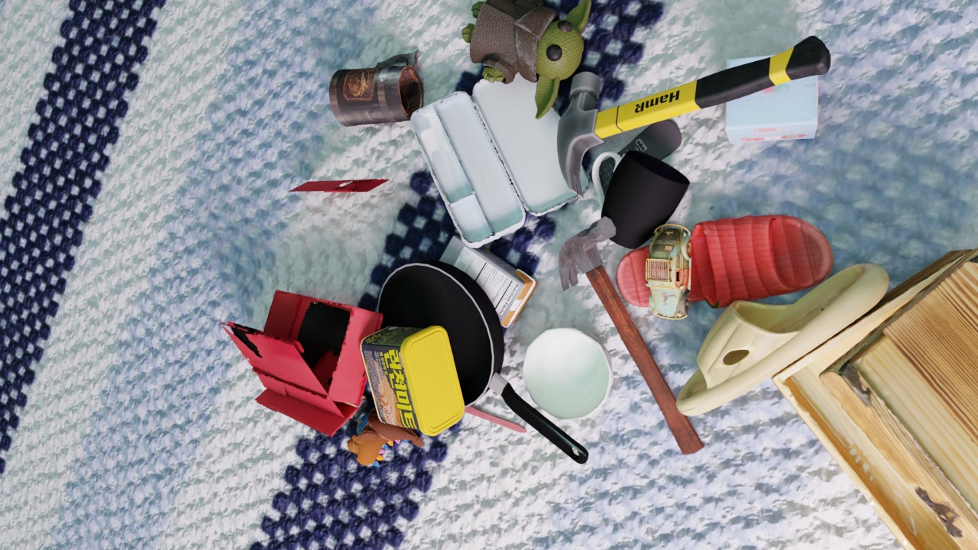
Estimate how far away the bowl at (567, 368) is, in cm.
88.8
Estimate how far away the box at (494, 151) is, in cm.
92.8
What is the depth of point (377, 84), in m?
0.952
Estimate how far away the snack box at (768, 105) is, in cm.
77.9
